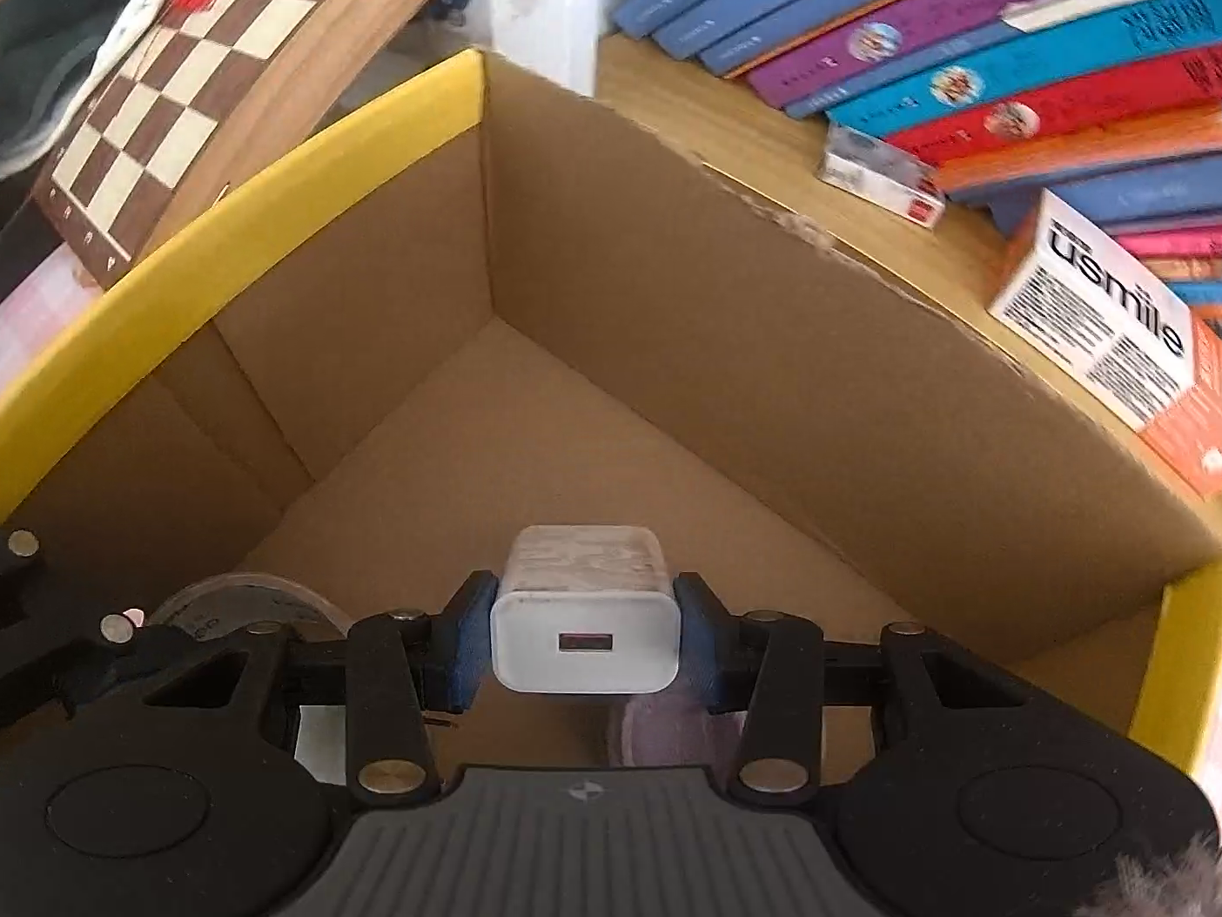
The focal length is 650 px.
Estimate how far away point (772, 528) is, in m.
0.217
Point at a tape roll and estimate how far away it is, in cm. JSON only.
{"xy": [247, 603], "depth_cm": 16.0}
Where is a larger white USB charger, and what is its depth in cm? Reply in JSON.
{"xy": [587, 616], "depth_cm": 12.0}
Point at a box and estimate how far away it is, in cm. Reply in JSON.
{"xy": [691, 306], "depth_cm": 17.1}
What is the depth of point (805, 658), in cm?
8.0
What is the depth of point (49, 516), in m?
0.116
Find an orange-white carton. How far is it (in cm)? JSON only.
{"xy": [1126, 341], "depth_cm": 18.2}
